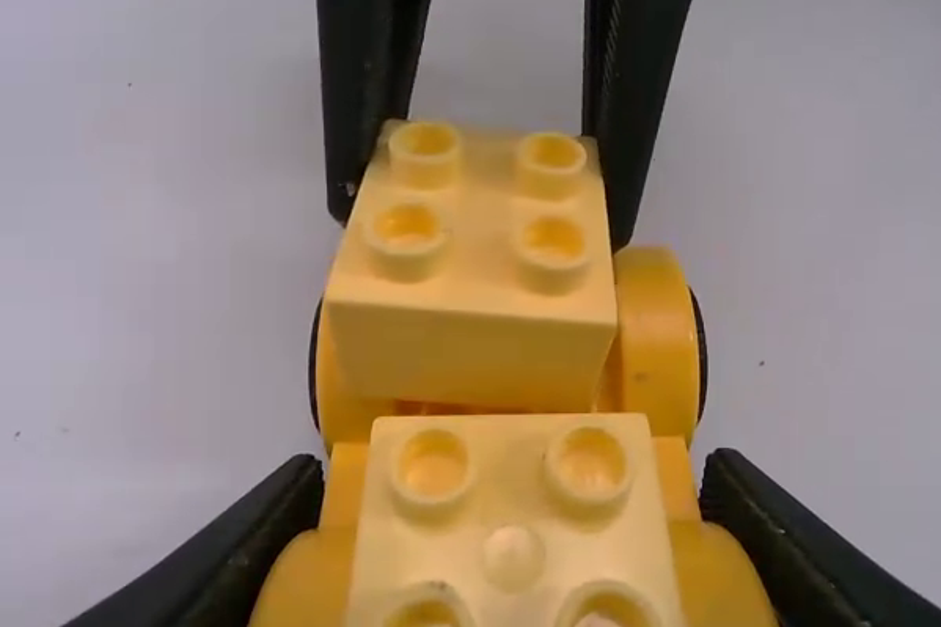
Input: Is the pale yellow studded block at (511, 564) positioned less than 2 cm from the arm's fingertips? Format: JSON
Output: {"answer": false}
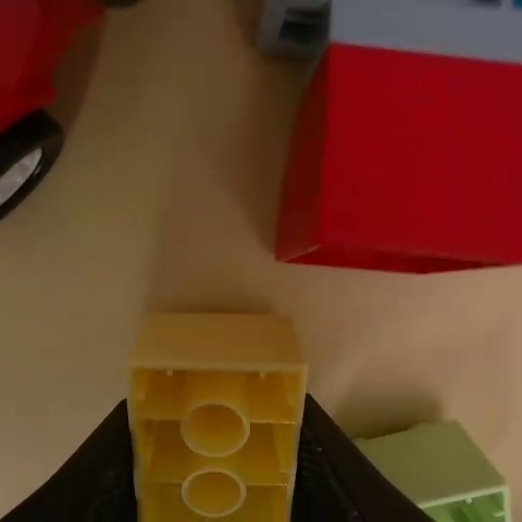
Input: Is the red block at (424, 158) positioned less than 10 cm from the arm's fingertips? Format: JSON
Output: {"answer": true}
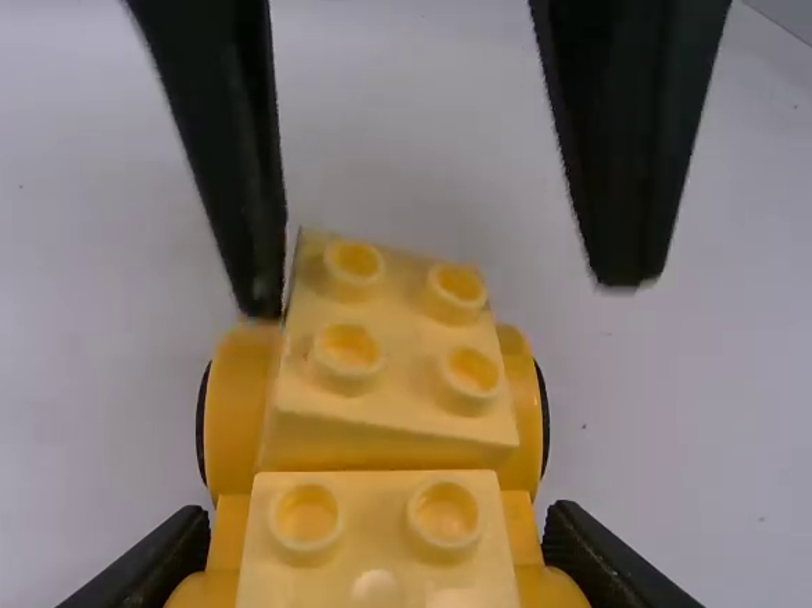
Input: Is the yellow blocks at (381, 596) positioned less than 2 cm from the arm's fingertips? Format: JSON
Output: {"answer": false}
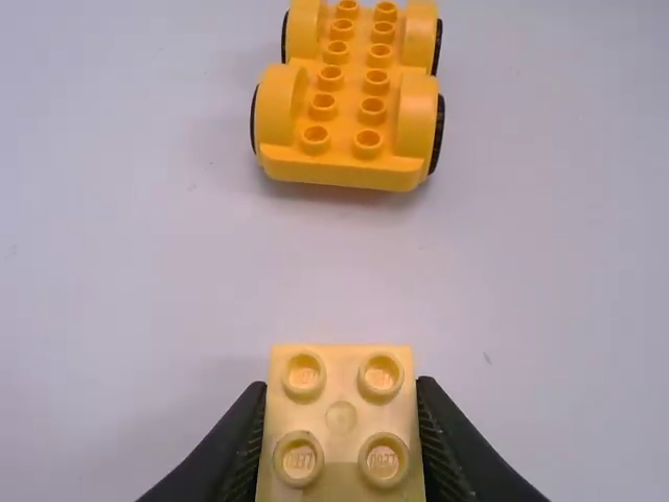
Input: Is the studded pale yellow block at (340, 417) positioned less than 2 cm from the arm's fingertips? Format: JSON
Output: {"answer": true}
